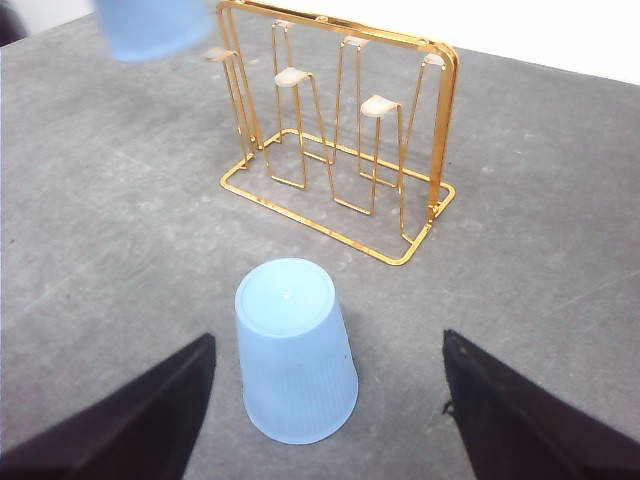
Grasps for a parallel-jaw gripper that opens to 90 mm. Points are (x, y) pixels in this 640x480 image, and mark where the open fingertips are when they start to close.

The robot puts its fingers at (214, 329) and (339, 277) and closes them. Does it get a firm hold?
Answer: Yes

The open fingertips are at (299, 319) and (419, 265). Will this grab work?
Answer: No

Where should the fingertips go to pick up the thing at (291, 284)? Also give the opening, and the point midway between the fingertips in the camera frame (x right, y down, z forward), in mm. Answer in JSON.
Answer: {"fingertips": [[221, 352], [357, 323]], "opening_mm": 81, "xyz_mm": [-22, 58, 266]}

